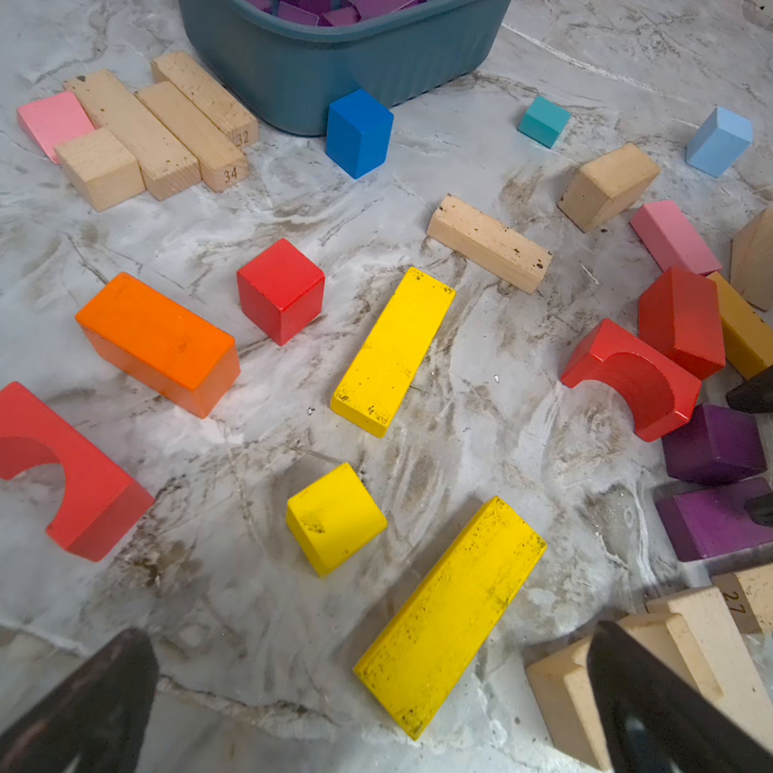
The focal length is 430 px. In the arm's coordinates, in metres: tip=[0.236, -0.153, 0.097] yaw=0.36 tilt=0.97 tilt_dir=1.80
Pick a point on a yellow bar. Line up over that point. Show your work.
Yellow bar: pixel (415, 661)
Going straight down, the gripper lands at: (332, 645)
Offset right in the image ~ 0.029 m
Offset up in the image ~ -0.006 m
Image right, in the arm's axes = (cos(yaw), sin(yaw)) = (cos(0.36), sin(0.36)) = (0.936, 0.352)
Image up, in the arm's axes = (-sin(yaw), cos(yaw)) = (-0.352, 0.936)
Move = offset right * image right + offset up * image up = 0.029 * (0.936, 0.352) + (-0.006) * (-0.352, 0.936) = (0.029, 0.005) m
Target = tip + move = (0.236, -0.153) + (0.029, 0.005) = (0.265, -0.148) m
Length of the move = sqrt(0.029**2 + 0.005**2) = 0.029 m
Lined up before the move (within 0.02 m)? 0.029 >= 0.02, so no
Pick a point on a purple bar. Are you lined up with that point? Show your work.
Purple bar: pixel (708, 524)
Going straight down, the gripper lands at: (332, 645)
Offset right in the image ~ 0.173 m
Offset up in the image ~ 0.045 m
Image right, in the arm's axes = (cos(yaw), sin(yaw)) = (cos(0.36), sin(0.36)) = (0.936, 0.352)
Image up, in the arm's axes = (-sin(yaw), cos(yaw)) = (-0.352, 0.936)
Move = offset right * image right + offset up * image up = 0.173 * (0.936, 0.352) + 0.045 * (-0.352, 0.936) = (0.146, 0.103) m
Target = tip + move = (0.236, -0.153) + (0.146, 0.103) = (0.382, -0.050) m
Length of the move = sqrt(0.146**2 + 0.103**2) = 0.179 m
Lined up (within 0.02 m)? 0.179 >= 0.02, so no
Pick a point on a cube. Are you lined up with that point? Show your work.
Cube: pixel (278, 280)
Going straight down, the gripper lands at: (332, 645)
Offset right in the image ~ -0.032 m
Offset up in the image ~ 0.135 m
Image right, in the arm's axes = (cos(yaw), sin(yaw)) = (cos(0.36), sin(0.36)) = (0.936, 0.352)
Image up, in the arm's axes = (-sin(yaw), cos(yaw)) = (-0.352, 0.936)
Move = offset right * image right + offset up * image up = -0.032 * (0.936, 0.352) + 0.135 * (-0.352, 0.936) = (-0.077, 0.115) m
Target = tip + move = (0.236, -0.153) + (-0.077, 0.115) = (0.159, -0.038) m
Length of the move = sqrt((-0.077)**2 + 0.115**2) = 0.138 m
Lined up (within 0.02 m)? 0.138 >= 0.02, so no
